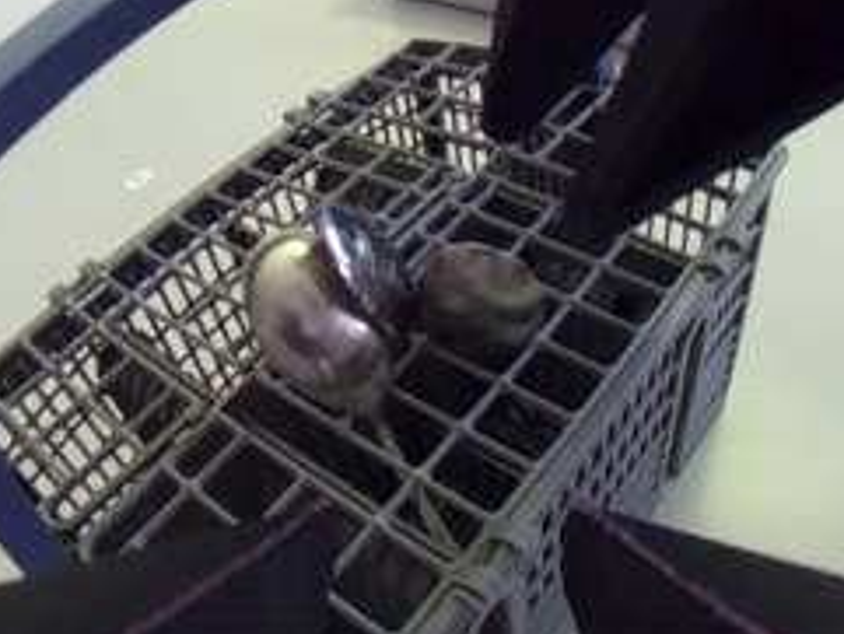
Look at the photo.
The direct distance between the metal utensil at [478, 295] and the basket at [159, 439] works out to 7.7cm.
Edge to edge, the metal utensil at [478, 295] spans 2.9cm.
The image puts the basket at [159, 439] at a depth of 16.7cm.
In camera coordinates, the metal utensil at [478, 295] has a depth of 17.3cm.
